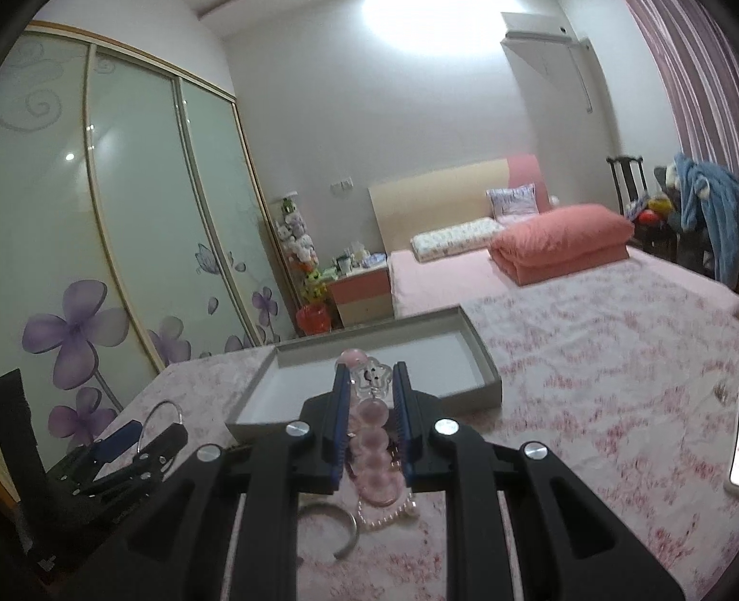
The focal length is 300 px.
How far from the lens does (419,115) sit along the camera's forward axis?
205.5 cm

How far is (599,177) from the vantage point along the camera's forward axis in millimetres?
2038

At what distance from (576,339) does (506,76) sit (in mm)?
2723

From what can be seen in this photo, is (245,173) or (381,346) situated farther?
(245,173)

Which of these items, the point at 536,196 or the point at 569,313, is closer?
the point at 569,313

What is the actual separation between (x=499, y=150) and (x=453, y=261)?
1.211 metres

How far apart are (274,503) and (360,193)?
2.430 meters

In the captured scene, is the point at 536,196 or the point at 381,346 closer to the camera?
the point at 381,346

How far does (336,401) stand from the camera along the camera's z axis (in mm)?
94

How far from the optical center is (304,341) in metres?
0.500

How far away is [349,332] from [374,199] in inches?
77.54

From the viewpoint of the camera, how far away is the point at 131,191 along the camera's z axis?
934 millimetres

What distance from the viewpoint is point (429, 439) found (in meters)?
0.077

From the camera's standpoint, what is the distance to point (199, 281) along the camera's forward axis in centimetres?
140.2

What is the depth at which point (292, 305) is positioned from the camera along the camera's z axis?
8.257ft

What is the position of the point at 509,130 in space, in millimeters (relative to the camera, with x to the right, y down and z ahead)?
(1210, -1473, 2020)

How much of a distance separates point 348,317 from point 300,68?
2238mm

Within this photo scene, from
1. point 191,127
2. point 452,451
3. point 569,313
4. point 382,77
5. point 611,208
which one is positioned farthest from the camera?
point 611,208

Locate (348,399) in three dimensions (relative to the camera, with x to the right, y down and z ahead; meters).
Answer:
(-0.008, 0.036, 0.102)

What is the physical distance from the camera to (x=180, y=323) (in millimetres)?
1191

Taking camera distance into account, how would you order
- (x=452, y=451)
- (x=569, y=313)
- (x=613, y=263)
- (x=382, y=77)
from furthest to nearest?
(x=382, y=77), (x=613, y=263), (x=569, y=313), (x=452, y=451)

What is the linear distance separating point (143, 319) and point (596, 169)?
11.770ft

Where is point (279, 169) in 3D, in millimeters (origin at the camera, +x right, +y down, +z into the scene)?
(-766, -1117, 2254)
